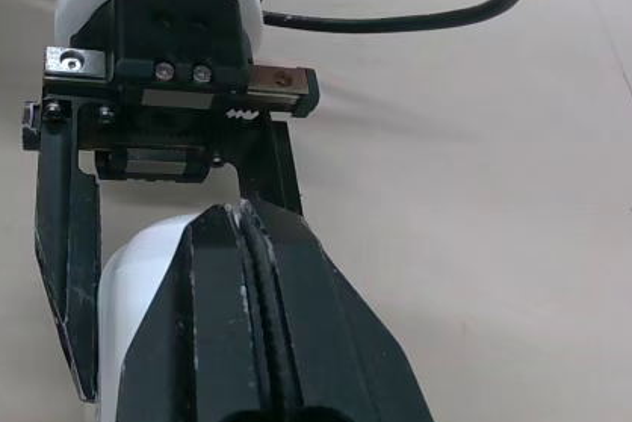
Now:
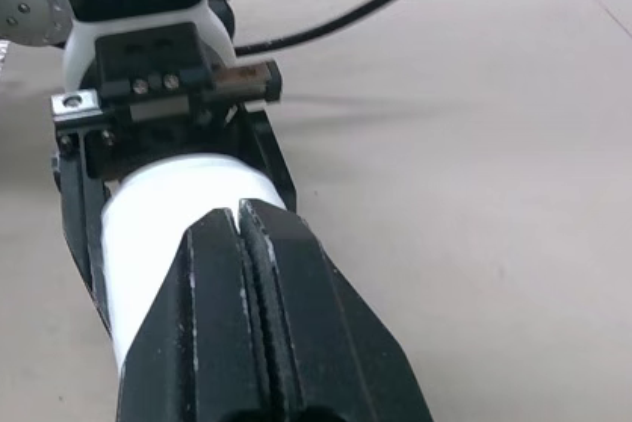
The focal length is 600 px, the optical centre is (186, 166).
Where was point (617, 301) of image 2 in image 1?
[561, 386]
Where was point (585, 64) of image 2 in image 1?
[588, 121]
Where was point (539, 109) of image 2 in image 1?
[534, 159]
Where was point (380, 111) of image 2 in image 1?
[381, 118]
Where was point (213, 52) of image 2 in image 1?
[249, 42]
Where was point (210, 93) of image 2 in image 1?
[240, 96]
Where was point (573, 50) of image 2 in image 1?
[581, 102]
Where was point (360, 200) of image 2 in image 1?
[341, 216]
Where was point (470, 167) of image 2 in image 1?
[457, 206]
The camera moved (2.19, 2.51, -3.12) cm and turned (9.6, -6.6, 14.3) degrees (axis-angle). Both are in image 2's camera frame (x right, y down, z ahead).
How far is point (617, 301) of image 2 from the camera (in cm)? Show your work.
Match in image 1: (561, 386)
Lens distortion: too large to triangulate
Estimated depth ≈ 21.5 cm
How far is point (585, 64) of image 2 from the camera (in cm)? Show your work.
Match in image 1: (588, 121)
Lens distortion: too large to triangulate
Estimated depth ≈ 31.3 cm
